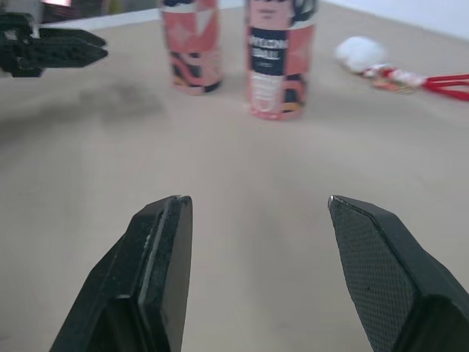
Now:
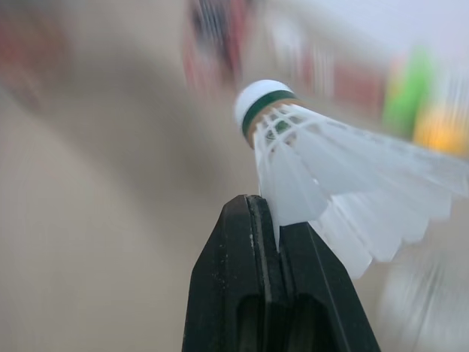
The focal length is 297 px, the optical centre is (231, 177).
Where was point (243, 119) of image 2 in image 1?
moved
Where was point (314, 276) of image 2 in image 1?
on the gripper
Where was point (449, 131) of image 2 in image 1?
out of view
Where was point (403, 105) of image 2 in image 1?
out of view
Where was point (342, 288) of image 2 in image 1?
on the gripper
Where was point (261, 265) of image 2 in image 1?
on the gripper
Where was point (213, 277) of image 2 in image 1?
on the gripper
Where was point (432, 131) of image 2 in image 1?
out of view
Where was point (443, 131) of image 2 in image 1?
out of view
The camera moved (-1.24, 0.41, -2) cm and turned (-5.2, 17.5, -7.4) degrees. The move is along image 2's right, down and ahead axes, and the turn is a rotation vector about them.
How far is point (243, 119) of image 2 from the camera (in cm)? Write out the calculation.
Match in image 1: it moved, so can't triangulate
Depth ~ 10.1 cm
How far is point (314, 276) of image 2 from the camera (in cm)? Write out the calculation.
Match in image 1: it moves with the camera, so can't triangulate
Depth ~ 6.0 cm
